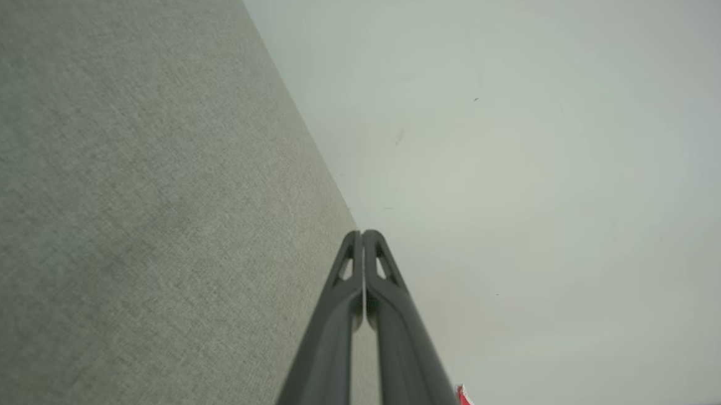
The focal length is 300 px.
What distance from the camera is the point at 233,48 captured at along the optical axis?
258 mm

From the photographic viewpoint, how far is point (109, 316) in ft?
0.365

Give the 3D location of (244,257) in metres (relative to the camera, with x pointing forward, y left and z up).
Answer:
(0.187, 0.072, -0.034)

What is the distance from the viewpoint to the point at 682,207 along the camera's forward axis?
68.8 centimetres

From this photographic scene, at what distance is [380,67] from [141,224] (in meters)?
0.534

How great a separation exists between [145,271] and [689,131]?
918mm

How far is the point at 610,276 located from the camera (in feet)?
2.661

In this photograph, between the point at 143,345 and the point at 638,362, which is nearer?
the point at 143,345

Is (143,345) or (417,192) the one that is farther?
(417,192)

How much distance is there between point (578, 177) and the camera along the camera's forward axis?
671 millimetres

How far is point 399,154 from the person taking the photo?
0.662m

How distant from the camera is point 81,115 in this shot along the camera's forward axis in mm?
123

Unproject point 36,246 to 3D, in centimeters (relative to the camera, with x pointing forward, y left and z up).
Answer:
(9.7, 11.1, -1.5)

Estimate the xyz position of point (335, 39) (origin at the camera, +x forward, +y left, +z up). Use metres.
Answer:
(0.555, 0.043, 0.296)

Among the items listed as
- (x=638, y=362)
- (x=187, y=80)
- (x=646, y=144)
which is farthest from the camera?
(x=638, y=362)

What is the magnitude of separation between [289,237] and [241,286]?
0.068 meters

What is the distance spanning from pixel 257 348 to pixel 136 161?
120mm

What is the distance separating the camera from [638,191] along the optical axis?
2.219ft

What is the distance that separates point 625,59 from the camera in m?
0.540

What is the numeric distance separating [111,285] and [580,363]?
4.462 ft

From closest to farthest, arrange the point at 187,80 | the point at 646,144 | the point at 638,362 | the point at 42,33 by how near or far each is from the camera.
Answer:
the point at 42,33 < the point at 187,80 < the point at 646,144 < the point at 638,362

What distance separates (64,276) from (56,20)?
0.111 metres

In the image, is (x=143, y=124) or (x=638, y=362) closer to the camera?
(x=143, y=124)
